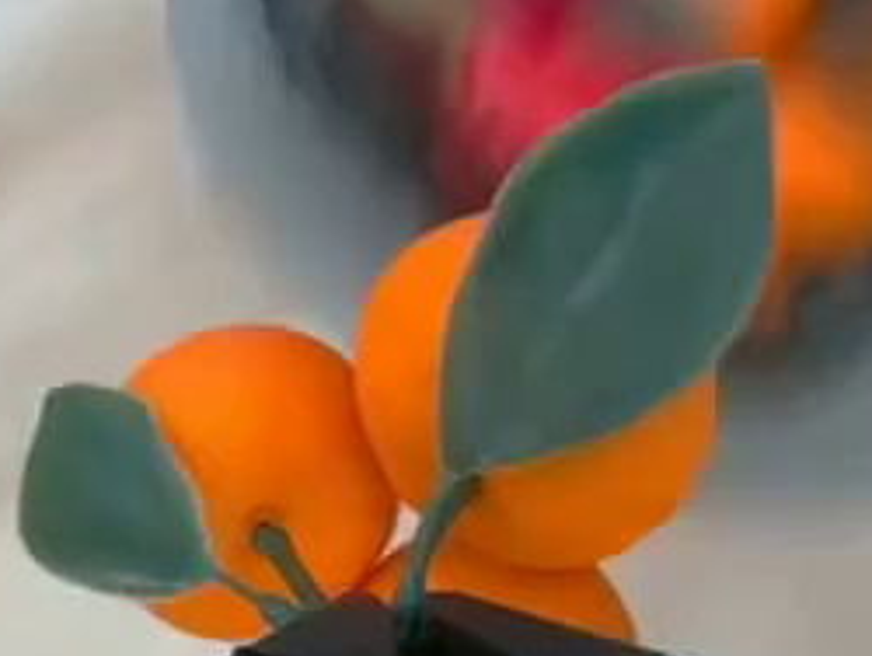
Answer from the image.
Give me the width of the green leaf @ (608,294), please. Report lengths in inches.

1.1 in, roughly.

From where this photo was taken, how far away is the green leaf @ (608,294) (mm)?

Roughly 107 mm from the viewpoint.

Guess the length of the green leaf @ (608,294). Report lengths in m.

Roughly 0.038 m.

